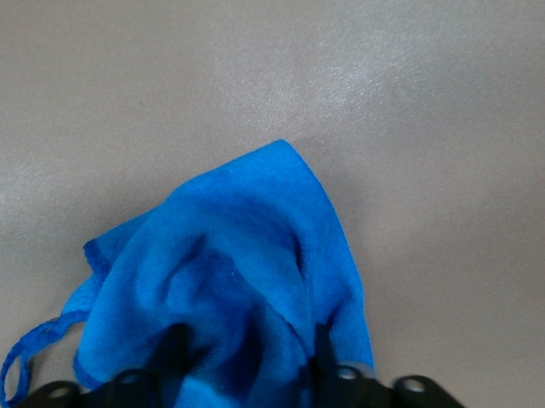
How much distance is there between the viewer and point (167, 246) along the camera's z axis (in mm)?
122

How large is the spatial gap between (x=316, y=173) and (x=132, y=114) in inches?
3.02

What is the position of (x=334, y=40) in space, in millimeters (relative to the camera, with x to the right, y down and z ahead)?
(24, -64, 142)

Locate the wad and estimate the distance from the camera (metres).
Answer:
[241, 237], 0.124 metres

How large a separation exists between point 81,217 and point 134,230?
0.024 meters

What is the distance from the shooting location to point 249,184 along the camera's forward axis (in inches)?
5.09

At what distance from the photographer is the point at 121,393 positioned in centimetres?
10.4

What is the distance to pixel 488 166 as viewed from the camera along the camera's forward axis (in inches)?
5.95

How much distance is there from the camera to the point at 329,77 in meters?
0.143

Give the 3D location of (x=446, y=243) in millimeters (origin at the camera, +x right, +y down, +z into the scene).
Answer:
(75, 17, 154)

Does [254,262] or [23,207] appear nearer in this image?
[254,262]

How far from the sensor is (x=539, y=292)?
15.9 cm

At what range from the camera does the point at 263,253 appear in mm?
123

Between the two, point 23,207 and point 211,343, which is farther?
point 23,207

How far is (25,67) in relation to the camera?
0.137 meters

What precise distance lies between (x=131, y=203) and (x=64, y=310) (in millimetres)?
54

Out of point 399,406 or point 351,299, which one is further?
point 351,299

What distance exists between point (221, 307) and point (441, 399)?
7.2 cm
